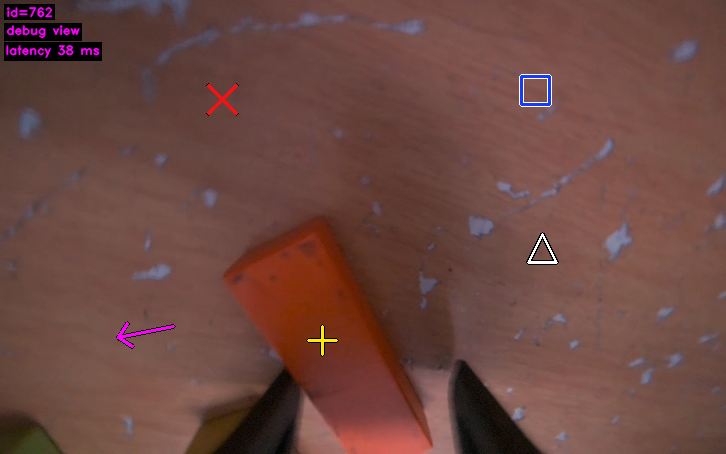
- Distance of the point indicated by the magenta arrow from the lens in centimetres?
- Estimated at 8.5 centimeters.
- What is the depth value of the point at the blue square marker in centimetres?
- Close to 6.9 centimeters.
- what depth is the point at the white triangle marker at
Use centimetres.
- Around 8.5 centimeters.
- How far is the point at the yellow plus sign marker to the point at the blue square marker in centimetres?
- Roughly 8.8 centimeters in a straight line.
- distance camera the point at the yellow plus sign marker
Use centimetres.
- The depth is 7.4 centimeters.
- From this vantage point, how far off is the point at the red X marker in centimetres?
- It's about 6.4 centimeters away.
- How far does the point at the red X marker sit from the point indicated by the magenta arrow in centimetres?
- Looks like 8.2 centimeters.
